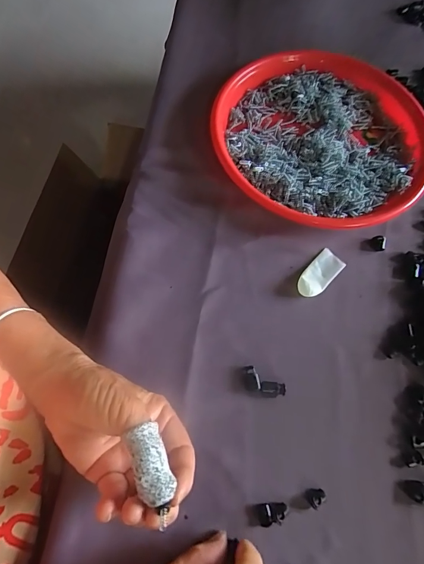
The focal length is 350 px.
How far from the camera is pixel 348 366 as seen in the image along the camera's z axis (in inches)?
12.61

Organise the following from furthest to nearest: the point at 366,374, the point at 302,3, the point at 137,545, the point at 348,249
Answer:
1. the point at 302,3
2. the point at 348,249
3. the point at 366,374
4. the point at 137,545

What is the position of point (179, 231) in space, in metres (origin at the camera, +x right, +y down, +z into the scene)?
(-0.033, -0.053, 0.353)

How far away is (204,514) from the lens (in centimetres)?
27.9

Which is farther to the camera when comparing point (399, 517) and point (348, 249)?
point (348, 249)

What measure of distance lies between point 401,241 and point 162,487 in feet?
1.025

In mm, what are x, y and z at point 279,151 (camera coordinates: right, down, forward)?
(73, -144, 373)

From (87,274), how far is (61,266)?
62mm

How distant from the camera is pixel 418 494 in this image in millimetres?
289

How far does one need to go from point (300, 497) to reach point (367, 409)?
0.295 ft

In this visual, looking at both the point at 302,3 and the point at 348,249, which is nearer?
the point at 348,249

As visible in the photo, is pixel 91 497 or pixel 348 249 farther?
pixel 348 249

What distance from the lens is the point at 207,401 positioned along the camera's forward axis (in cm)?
30.3

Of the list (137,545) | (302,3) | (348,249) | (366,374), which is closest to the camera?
(137,545)

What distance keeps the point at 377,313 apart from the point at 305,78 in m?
0.288

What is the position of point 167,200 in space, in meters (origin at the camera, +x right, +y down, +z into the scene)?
(-0.047, -0.088, 0.361)

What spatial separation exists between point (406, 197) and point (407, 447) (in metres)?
0.228

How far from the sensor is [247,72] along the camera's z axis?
389 mm

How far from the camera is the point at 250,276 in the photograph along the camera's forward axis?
0.343m

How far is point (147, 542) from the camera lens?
0.271m

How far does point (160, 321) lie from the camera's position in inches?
12.68

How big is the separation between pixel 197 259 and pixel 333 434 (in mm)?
192

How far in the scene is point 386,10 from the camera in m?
0.471
